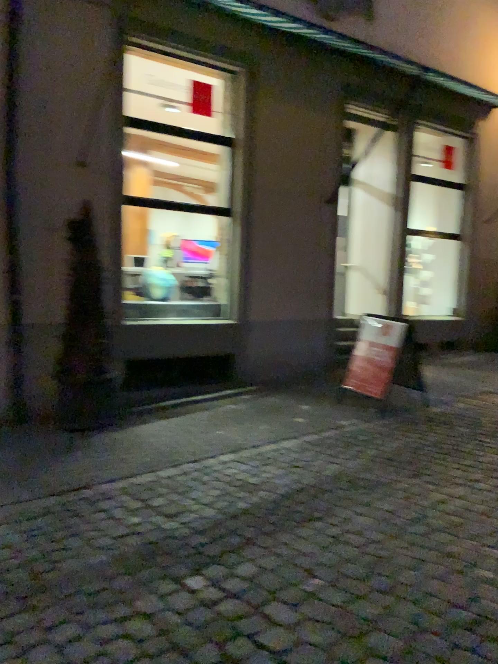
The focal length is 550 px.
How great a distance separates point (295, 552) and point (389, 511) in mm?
769

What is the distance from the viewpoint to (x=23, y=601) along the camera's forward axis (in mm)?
2525

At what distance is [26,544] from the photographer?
10.2 ft

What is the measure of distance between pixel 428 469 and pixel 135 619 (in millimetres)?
2513

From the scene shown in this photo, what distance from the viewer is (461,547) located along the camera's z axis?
286cm

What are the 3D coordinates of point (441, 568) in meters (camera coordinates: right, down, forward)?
(0.93, 1.17, 2.66)

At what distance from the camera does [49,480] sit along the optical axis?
4.11m

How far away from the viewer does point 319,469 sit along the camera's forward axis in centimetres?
419

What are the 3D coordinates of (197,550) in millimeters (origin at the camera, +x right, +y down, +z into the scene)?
(-275, 1219, 2982)

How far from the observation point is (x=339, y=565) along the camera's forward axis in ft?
8.96

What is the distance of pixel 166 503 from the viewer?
3637mm

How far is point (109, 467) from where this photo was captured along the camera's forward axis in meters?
4.34

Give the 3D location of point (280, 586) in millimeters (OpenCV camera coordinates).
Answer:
(150, 1224, 2578)

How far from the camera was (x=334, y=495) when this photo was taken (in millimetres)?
3660
